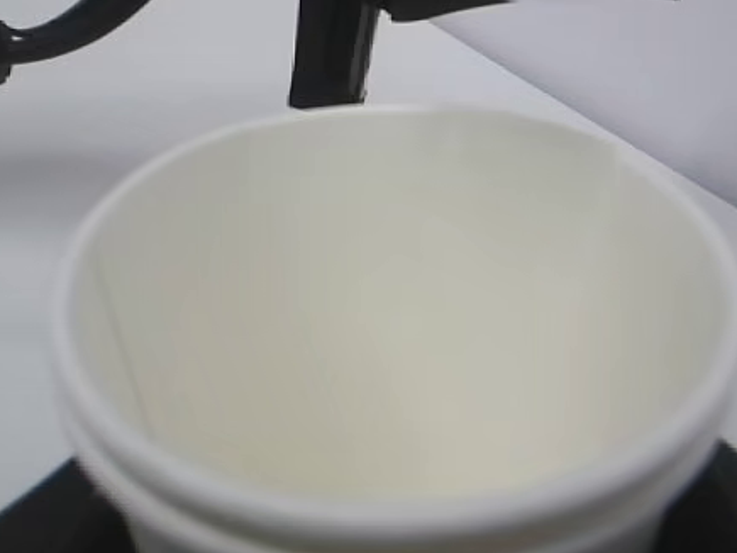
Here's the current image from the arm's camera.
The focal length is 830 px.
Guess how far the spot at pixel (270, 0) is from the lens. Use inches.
24.2 inches
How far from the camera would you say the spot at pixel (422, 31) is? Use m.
0.596 meters
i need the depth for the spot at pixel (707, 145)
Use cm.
42.4 centimeters
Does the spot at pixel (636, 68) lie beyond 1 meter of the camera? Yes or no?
no
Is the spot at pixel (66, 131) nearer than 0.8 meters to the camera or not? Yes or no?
yes
